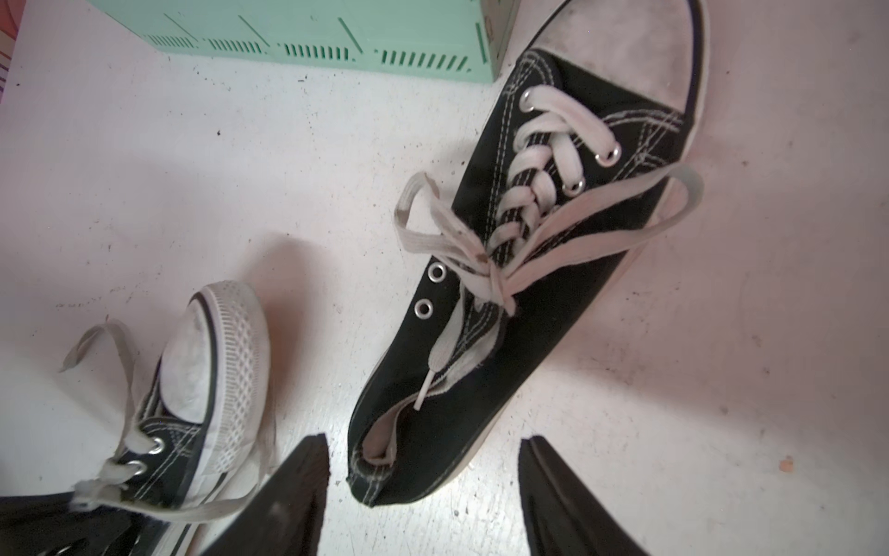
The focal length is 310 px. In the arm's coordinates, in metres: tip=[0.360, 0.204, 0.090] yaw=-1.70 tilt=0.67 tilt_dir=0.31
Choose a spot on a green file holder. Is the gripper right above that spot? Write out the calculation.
Green file holder: at (337, 38)
Where the gripper would land: (466, 410)
Error right in the image ≈ -0.077 m
Error up in the image ≈ 0.195 m
Image right, in the arm's axes = (cos(yaw), sin(yaw)) = (cos(-1.70), sin(-1.70)) = (-0.129, -0.992)
Image up, in the arm's axes = (-sin(yaw), cos(yaw)) = (0.992, -0.129)
Move = error right * image right + error up * image up = -0.077 * (-0.129, -0.992) + 0.195 * (0.992, -0.129) = (0.203, 0.051) m
New position = tip + move = (0.360, 0.204) + (0.203, 0.051) = (0.563, 0.255) m
Distance to move = sqrt(0.203^2 + 0.051^2) = 0.209 m
Lined up (within 0.02 m)? 0.209 >= 0.02, so no
